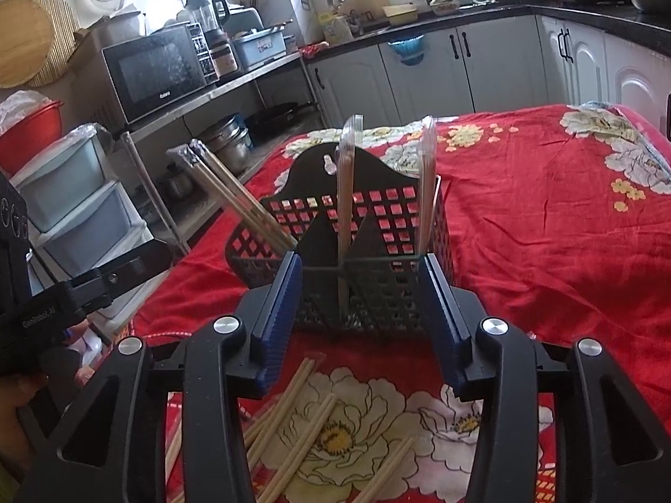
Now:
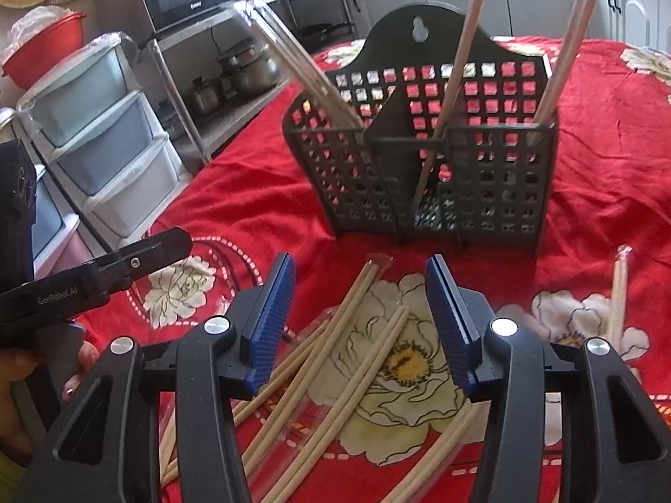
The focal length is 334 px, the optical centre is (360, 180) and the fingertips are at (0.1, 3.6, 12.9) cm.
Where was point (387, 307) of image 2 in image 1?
[320, 394]
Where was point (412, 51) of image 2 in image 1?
[327, 181]
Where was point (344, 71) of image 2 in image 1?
[275, 198]
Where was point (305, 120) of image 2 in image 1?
[244, 245]
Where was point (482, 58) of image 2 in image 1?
[384, 186]
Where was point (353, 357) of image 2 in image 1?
[294, 433]
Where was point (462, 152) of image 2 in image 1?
[360, 277]
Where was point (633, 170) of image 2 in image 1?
[550, 255]
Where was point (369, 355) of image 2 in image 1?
[305, 431]
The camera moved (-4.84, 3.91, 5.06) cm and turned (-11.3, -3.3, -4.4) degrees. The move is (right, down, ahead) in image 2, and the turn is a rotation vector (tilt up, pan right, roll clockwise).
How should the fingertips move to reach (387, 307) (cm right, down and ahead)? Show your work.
Same point in image 1: (320, 394)
Lens distortion: too large to triangulate
Depth by eye ≈ 21.4 cm
Right of the camera ≈ 1.8 cm
Down from the camera ≈ 8.6 cm
From the fingertips = (right, down, depth) − fingertips = (1.8, 8.6, 21.4) − (0.1, 3.6, 12.9) = (1.7, 5.0, 8.5) cm
Is that point where the fingertips would close? no
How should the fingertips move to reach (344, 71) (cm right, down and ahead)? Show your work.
Same point in image 1: (275, 198)
Lens distortion: too large to triangulate
Depth by eye ≈ 26.2 cm
Right of the camera ≈ -1.3 cm
Down from the camera ≈ -8.9 cm
From the fingertips = (right, down, depth) − fingertips = (-1.3, -8.9, 26.2) − (0.1, 3.6, 12.9) = (-1.4, -12.5, 13.3) cm
Is that point where the fingertips would close? no
